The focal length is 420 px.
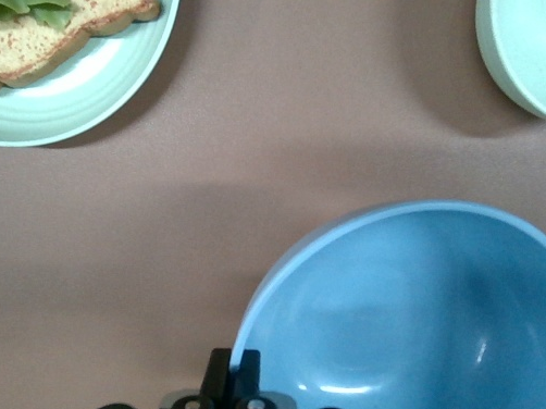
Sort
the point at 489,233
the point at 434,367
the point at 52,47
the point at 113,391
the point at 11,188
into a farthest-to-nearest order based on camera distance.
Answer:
the point at 113,391 → the point at 11,188 → the point at 52,47 → the point at 434,367 → the point at 489,233

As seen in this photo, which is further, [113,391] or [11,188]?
[113,391]

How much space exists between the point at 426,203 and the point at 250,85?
15.8cm

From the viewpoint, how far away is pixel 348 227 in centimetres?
12.8

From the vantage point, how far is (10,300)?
27.9 centimetres

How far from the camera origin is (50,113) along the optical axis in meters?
0.253

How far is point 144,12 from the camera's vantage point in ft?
0.763

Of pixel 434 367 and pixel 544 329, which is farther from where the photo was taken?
pixel 434 367

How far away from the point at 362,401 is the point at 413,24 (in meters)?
0.212

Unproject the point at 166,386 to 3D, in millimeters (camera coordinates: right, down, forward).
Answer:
(-76, 130, 292)

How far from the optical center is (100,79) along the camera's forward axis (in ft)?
0.828

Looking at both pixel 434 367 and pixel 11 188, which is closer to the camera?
pixel 434 367

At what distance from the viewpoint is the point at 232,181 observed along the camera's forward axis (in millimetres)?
269

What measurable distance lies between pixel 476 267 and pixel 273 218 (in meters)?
0.135

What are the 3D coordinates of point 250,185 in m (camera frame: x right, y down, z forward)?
(-0.014, -0.012, 0.270)

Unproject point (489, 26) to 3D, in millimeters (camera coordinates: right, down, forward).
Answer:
(102, -84, 206)

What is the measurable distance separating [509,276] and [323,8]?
0.181 meters

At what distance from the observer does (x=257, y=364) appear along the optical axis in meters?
0.146

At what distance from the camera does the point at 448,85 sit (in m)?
0.262

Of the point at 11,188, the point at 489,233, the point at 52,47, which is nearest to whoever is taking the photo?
the point at 489,233

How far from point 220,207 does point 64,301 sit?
12.7 cm

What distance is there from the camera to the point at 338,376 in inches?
7.44

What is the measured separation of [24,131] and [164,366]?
0.178 meters
